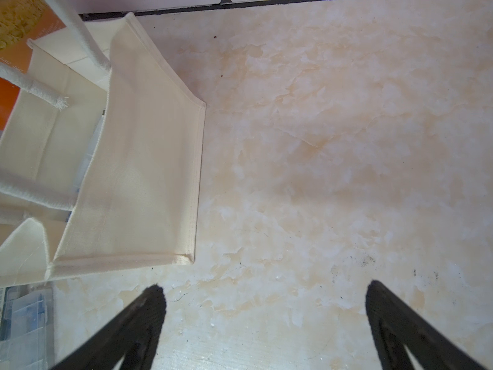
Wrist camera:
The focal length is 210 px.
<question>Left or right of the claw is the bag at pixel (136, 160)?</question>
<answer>Left for the bag at pixel (136, 160).</answer>
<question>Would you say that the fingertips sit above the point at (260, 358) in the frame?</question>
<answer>Yes.</answer>
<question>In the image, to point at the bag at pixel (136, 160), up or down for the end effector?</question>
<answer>I'd say up.</answer>
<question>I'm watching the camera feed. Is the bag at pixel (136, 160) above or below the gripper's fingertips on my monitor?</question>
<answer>In the photo, the bag at pixel (136, 160) is above the gripper's fingertips.</answer>
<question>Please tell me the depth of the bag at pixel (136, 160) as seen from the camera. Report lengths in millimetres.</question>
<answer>Maybe 209 mm.</answer>
